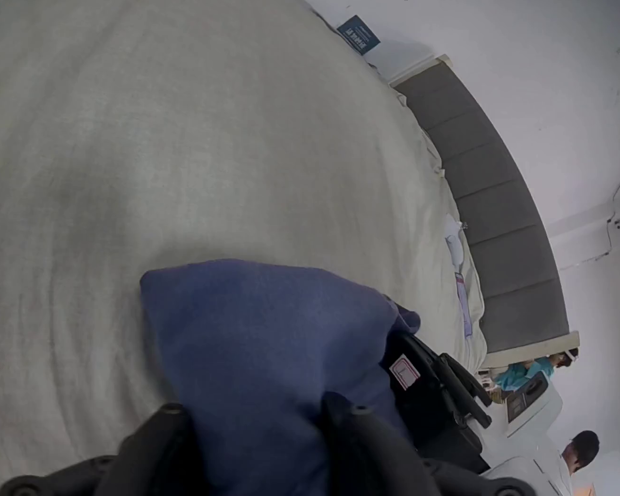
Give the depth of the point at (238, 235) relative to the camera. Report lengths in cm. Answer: 14.3 centimeters
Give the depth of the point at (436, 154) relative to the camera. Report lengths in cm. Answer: 84.1 centimeters
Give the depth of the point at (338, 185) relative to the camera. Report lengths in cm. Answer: 25.6 centimeters
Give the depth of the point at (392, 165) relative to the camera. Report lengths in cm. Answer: 43.9 centimeters
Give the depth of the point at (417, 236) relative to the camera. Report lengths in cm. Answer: 42.8 centimeters
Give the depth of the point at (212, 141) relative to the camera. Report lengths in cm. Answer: 14.7 centimeters
